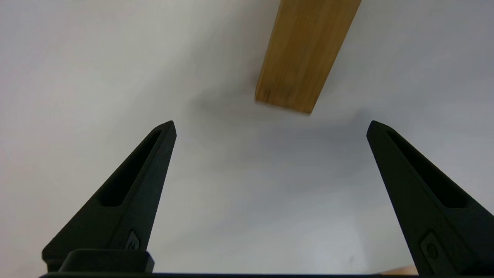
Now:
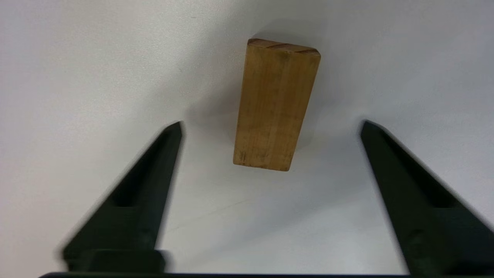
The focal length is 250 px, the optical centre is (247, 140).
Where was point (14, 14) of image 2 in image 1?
out of view
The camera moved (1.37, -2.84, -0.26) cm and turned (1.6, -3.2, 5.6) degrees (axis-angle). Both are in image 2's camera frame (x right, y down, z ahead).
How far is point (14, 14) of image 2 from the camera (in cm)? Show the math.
Match in image 1: out of view, so can't triangulate
Estimated depth ≈ 15.7 cm
